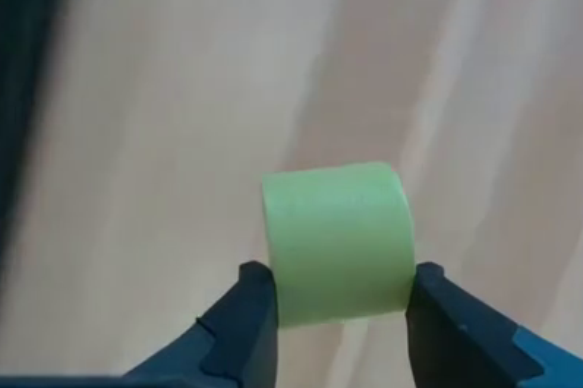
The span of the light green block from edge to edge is 3 centimetres.
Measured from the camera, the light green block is 10 centimetres away.
